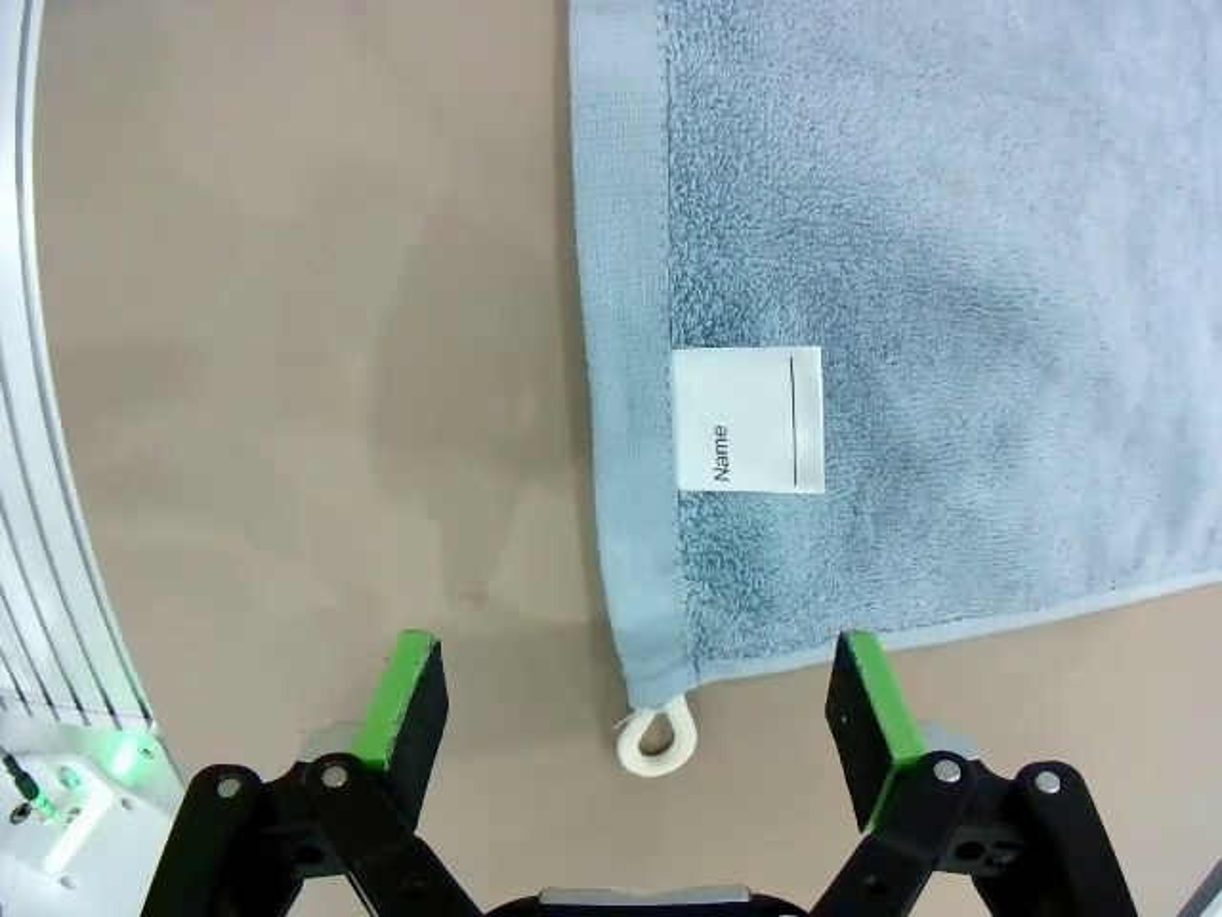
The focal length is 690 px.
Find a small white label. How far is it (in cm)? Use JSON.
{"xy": [749, 402], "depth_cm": 14.5}
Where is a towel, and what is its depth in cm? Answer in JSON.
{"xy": [944, 209], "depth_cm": 13.7}
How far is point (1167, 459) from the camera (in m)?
0.165
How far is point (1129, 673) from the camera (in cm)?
19.6
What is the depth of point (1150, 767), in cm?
22.3
